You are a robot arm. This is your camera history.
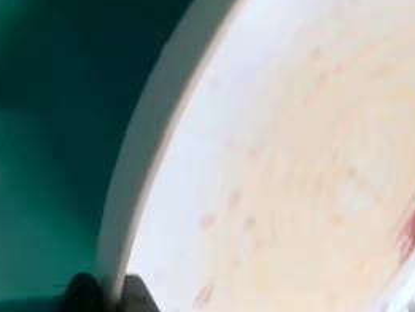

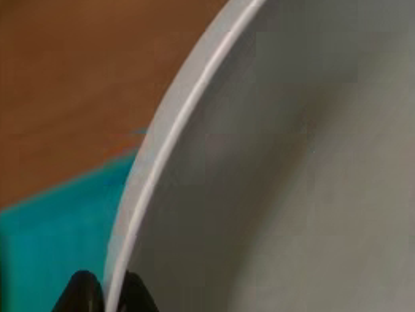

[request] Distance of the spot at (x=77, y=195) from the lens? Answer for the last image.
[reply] Close to 39.9 centimetres.
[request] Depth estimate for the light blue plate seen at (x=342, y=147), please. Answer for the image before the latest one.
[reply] About 15.6 centimetres from the camera.
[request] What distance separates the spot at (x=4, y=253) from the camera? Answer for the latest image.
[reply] Roughly 39.8 centimetres from the viewpoint.
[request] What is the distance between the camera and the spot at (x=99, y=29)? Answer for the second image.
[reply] About 46.7 centimetres.
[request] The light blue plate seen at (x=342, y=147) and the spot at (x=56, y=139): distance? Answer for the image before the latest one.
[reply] It comes to 8.1 centimetres.
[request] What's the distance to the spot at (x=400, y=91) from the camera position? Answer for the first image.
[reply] That's 16.0 centimetres.
